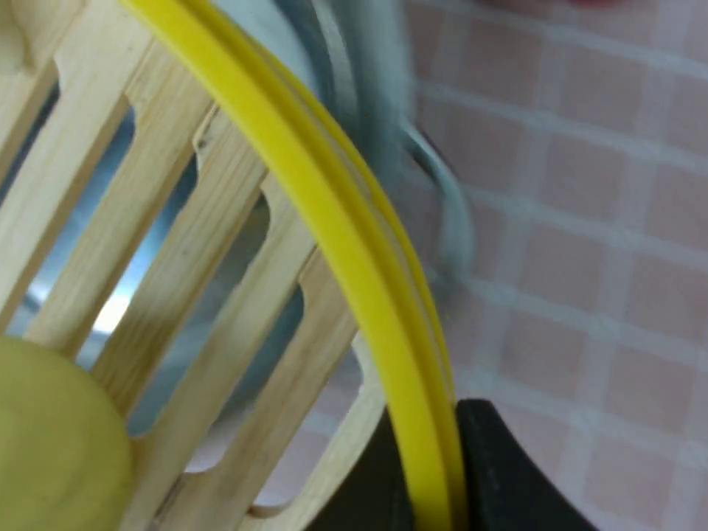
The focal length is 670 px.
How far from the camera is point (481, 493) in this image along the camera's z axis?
0.276 ft

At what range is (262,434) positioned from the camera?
0.438 ft

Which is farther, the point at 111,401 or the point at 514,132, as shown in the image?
the point at 514,132

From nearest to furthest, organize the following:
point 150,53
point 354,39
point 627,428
point 150,53 → point 354,39 → point 627,428

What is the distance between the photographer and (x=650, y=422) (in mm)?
284

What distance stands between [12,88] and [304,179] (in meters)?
0.08

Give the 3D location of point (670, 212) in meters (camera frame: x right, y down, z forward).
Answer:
(0.140, -0.024, 0.288)

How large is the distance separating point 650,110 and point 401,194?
0.12m

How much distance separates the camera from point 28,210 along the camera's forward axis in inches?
5.17

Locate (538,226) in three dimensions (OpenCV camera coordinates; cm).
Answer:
(8.3, -1.8, 29.8)

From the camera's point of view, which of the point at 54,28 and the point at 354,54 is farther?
the point at 354,54

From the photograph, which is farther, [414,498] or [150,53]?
[150,53]

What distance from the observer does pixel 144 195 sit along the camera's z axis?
0.13 m

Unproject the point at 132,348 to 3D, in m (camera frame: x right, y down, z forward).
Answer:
(-0.043, 0.016, 0.134)

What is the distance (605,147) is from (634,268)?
5.7 cm

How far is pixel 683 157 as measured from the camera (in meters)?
0.29

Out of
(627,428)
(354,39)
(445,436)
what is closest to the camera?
(445,436)

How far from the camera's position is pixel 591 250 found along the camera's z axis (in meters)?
0.29

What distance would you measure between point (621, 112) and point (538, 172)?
0.05 meters

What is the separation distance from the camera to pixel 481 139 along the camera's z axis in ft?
1.00

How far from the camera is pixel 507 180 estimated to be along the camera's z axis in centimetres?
30.2

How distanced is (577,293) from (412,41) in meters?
0.14

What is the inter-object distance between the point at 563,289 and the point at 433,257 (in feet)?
0.20
